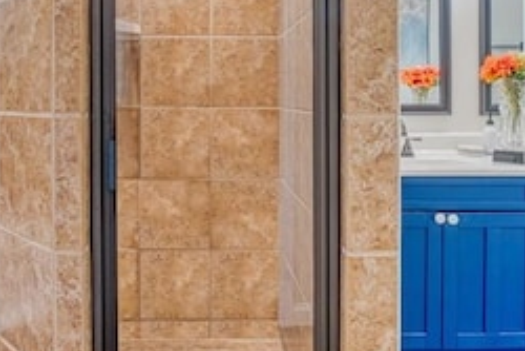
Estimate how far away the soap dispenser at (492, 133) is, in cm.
292.0
